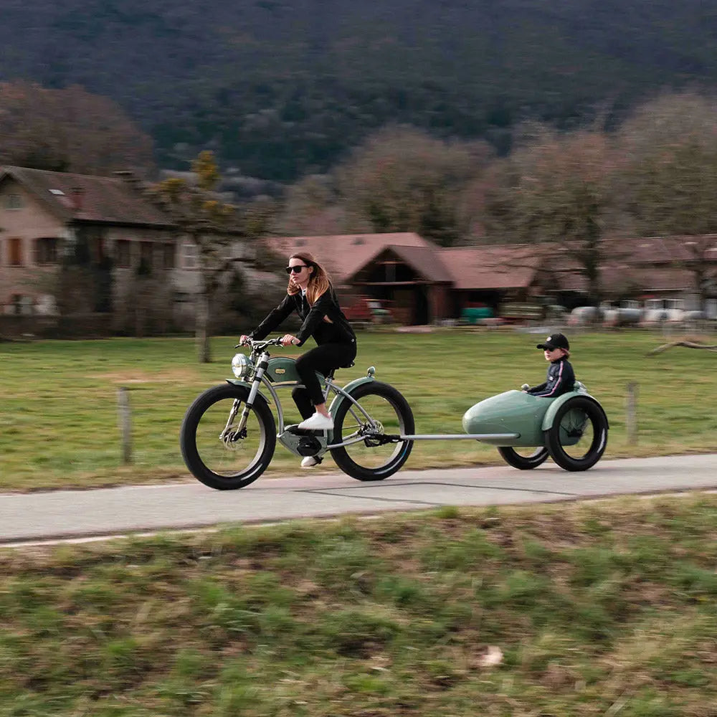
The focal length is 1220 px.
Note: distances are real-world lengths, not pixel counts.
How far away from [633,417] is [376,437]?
5779mm

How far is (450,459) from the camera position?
12.2 metres

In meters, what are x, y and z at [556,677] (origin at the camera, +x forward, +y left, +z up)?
(5.93, -0.96, -1.55)

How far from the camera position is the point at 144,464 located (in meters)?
12.5

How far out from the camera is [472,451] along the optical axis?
13.6 metres

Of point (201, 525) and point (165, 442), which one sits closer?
point (201, 525)

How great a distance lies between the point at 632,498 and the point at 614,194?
5286 centimetres

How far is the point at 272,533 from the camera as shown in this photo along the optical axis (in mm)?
6984

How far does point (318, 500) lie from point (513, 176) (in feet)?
213

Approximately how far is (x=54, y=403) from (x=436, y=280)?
184 ft

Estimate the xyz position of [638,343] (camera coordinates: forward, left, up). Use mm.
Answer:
(48781, -11233, 590)

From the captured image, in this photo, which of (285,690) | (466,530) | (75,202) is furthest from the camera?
(75,202)

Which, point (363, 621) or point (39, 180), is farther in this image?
point (39, 180)

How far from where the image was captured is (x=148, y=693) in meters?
5.43

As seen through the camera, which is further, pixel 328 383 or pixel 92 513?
pixel 328 383

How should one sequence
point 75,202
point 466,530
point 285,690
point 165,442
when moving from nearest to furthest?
point 285,690
point 466,530
point 165,442
point 75,202

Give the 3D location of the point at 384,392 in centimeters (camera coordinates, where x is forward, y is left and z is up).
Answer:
(1007, -22, -28)

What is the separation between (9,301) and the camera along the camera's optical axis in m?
50.1

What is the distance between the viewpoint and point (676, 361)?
3769 centimetres

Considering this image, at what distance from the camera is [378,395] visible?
10.0 metres

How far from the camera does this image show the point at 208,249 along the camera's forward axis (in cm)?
3566

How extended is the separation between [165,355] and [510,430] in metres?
27.7

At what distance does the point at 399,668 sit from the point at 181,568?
1348mm
